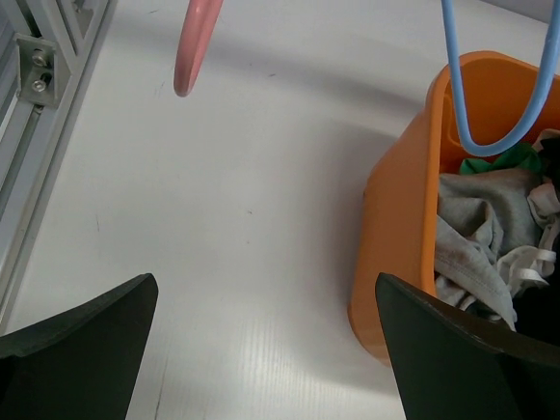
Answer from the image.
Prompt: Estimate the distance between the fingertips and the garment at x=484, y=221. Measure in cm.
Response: ~29.0cm

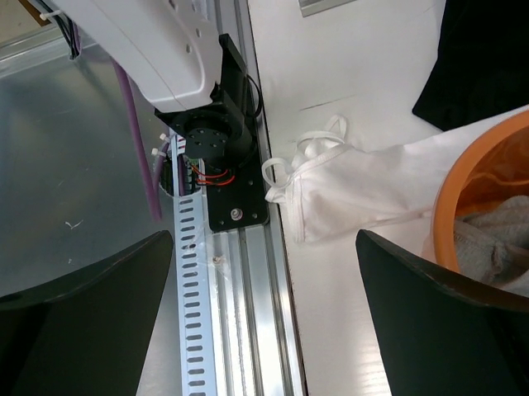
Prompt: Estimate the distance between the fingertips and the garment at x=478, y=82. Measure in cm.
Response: ~30.9cm

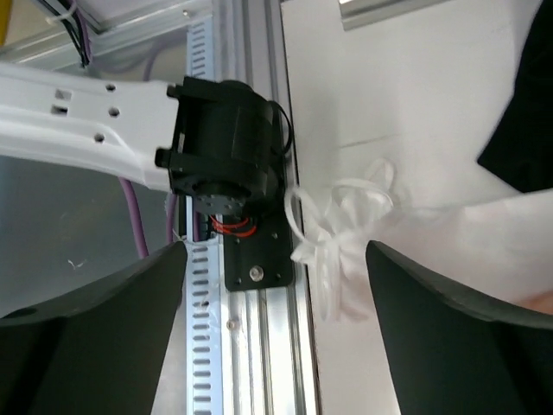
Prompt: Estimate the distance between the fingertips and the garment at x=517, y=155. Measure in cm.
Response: ~24.9cm

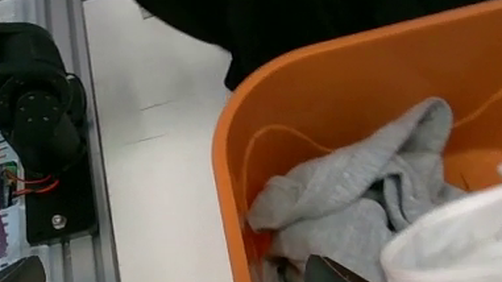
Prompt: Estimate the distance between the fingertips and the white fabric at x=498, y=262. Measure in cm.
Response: ~17.5cm

